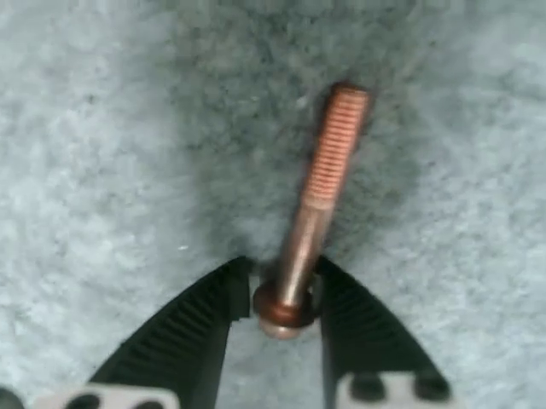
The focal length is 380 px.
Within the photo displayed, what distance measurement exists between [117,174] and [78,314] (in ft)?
0.20

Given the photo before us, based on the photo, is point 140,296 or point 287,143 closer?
point 287,143

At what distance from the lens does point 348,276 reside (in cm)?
10.9

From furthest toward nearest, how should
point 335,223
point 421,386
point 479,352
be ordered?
point 479,352, point 335,223, point 421,386

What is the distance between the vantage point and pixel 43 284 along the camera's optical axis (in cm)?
12.8

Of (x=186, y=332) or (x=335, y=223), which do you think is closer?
(x=186, y=332)

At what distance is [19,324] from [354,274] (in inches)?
4.71

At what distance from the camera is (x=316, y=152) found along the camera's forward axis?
10.0cm

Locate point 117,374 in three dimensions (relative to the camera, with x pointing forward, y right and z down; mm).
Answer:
(79, -32, 35)

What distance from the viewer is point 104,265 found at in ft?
0.41

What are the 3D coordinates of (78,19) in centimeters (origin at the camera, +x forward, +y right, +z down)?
(8.7, -4.4, -4.2)

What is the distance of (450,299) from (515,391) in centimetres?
6.7

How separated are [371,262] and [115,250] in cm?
8.1

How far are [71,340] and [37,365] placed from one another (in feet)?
0.07

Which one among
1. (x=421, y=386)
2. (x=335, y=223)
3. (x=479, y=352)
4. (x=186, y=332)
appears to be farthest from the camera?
(x=479, y=352)

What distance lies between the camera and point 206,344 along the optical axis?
9.3cm

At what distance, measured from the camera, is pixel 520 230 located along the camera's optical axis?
116 mm

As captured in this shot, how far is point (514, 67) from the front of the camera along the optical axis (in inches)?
3.61

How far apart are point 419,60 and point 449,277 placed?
72mm

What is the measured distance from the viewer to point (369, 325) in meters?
0.09

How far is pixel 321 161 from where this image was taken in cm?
9.8

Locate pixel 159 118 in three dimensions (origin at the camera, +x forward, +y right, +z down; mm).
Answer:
(99, -29, -22)

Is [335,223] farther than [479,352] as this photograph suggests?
No
